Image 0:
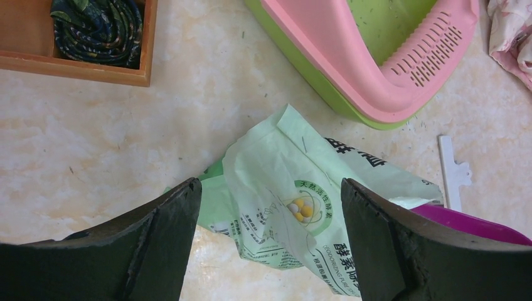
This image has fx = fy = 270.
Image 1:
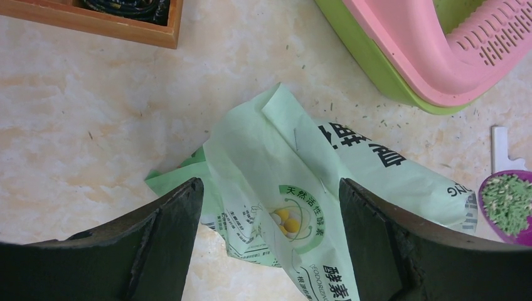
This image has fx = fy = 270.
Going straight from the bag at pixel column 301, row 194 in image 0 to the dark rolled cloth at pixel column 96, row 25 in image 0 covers twenty-six centimetres.
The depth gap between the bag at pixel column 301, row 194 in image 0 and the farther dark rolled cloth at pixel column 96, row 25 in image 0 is six centimetres.
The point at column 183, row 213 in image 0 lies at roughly twelve centimetres from the camera.
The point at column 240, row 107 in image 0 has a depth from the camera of thirty-eight centimetres.
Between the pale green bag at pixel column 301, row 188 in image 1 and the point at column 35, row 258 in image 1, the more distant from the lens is the pale green bag at pixel column 301, row 188 in image 1.
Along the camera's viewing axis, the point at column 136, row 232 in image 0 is eight centimetres out.
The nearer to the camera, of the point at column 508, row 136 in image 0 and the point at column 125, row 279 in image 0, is the point at column 125, row 279 in image 0.
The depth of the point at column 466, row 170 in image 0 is forty-eight centimetres.
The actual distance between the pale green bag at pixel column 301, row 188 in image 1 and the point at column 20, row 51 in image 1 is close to thirty-one centimetres.
